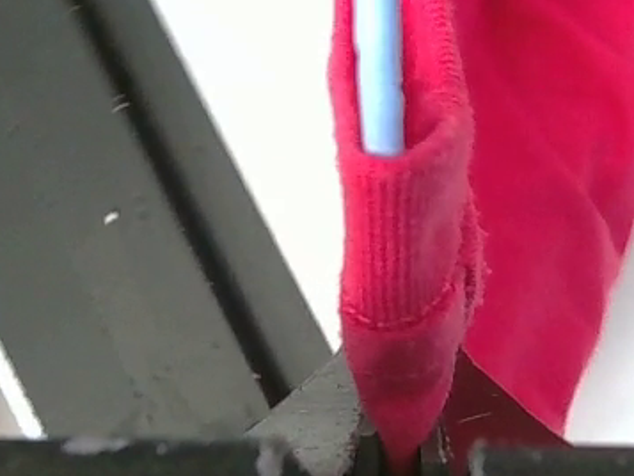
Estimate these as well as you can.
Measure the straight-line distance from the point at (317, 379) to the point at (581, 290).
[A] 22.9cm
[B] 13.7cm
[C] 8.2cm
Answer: A
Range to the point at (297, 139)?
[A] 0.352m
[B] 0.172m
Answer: A
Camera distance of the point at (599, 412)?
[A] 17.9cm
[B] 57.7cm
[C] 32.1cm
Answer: C
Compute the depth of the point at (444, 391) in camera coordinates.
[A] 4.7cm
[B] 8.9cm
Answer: B
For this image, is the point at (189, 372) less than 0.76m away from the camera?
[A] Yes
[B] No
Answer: A
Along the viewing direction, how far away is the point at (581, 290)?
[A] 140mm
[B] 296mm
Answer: B
